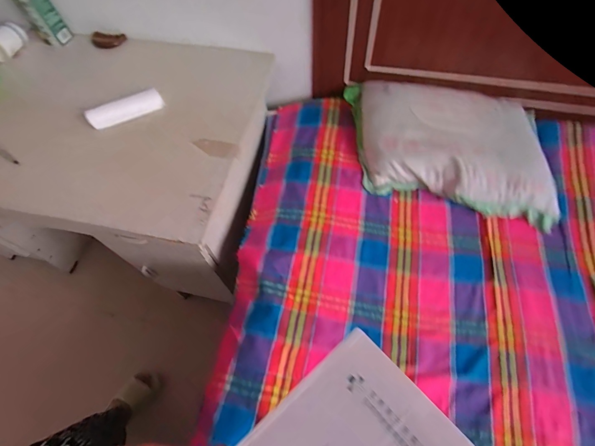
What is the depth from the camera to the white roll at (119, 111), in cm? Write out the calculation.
Opposite edges: (87, 121), (161, 96)
Actual size parallel to the image plane ≈ 17.5 cm
Apparent size = √((161 − 87)² + (121 − 96)²) = 78 px
Focal length ≈ 320 px
Distance from the camera = focal length × actual size / apparent size = 320 × 17.5 / 78 = 71.8 cm
